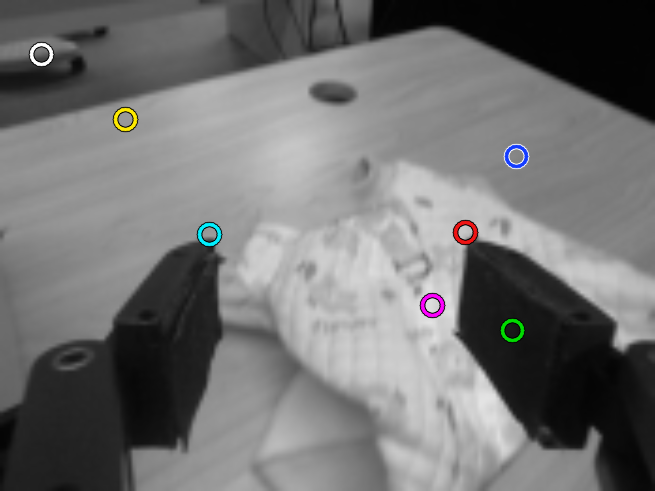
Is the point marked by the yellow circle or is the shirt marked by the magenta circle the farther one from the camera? The point marked by the yellow circle
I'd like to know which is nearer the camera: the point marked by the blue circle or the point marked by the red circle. The point marked by the red circle
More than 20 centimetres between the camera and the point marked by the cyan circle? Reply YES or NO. YES
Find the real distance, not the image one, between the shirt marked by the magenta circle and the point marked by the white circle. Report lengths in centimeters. 172.1 centimetres
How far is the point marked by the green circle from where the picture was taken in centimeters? 8.2 centimetres
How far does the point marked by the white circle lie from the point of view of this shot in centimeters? 144.4 centimetres
